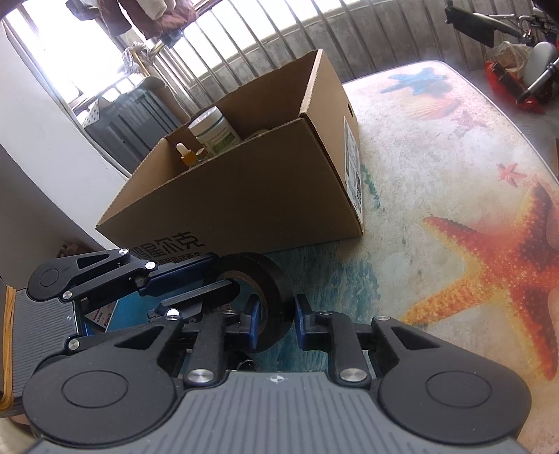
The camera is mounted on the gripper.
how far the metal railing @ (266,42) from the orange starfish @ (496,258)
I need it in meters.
1.761 m

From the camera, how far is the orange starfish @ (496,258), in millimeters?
125 mm

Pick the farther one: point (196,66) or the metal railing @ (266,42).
point (196,66)

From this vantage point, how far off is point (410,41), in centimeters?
100.2 cm

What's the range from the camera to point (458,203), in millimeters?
162 mm

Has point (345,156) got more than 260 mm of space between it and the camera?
no

